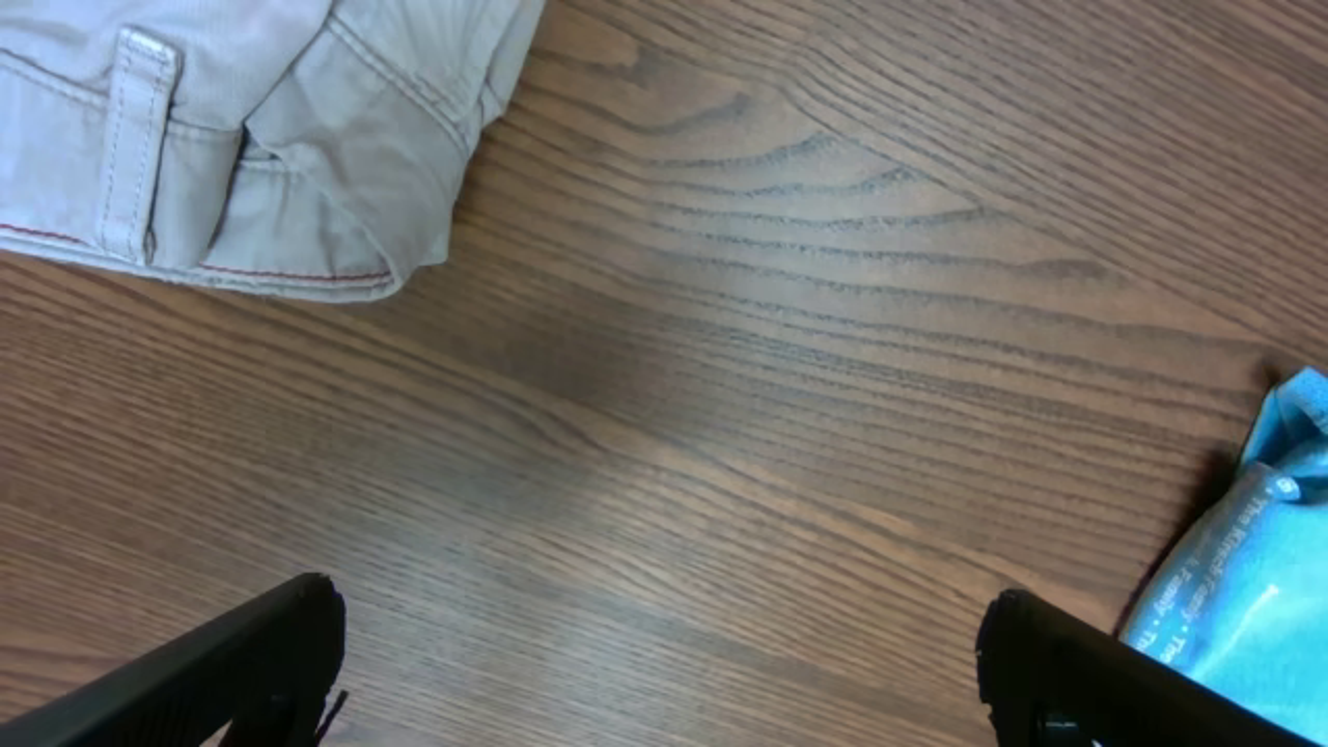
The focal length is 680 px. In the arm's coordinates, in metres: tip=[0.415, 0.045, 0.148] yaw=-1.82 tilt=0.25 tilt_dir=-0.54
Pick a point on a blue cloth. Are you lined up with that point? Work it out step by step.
Blue cloth: pixel (1229, 621)
Where the gripper would land: (633, 377)
Offset right in the image ≈ 0.235 m
Offset up in the image ≈ -0.096 m
Image right, in the arm's axes = (cos(yaw), sin(yaw)) = (cos(-1.82), sin(-1.82)) = (-0.247, -0.969)
Image up, in the arm's axes = (-sin(yaw), cos(yaw)) = (0.969, -0.247)
Move = offset right · image right + offset up · image up = 0.235 · (-0.247, -0.969) + (-0.096) · (0.969, -0.247) = (-0.151, -0.204) m
Target = tip + move = (0.415, 0.045) + (-0.151, -0.204) = (0.264, -0.159) m
Distance to move = √((-0.151)² + (-0.204)²) = 0.254 m
Lined up (within 0.02 m)? 0.254 ≥ 0.02, so no
